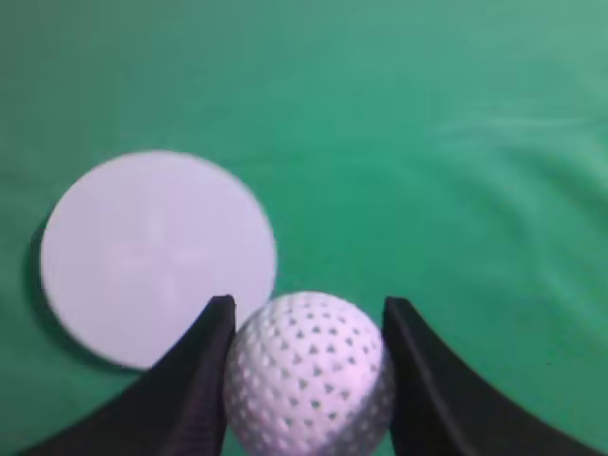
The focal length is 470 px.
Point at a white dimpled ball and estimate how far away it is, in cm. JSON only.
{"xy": [310, 376], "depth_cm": 9.4}
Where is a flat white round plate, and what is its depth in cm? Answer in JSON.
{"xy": [156, 254], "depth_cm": 25.9}
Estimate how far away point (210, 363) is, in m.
0.09
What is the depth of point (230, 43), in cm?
27.2
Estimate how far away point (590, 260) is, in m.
0.25
